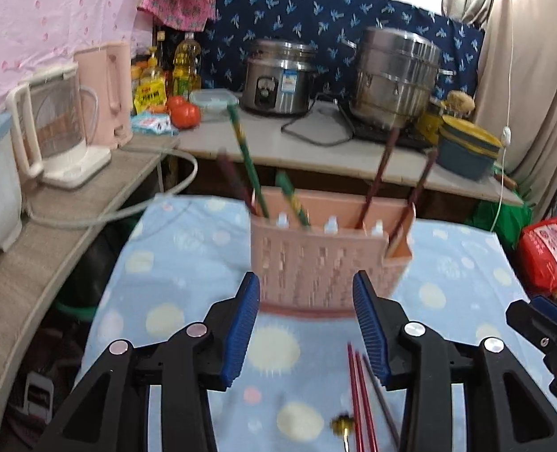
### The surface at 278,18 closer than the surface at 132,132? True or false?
false

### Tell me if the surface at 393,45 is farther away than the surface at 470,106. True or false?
false

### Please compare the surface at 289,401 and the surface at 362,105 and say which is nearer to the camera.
the surface at 289,401

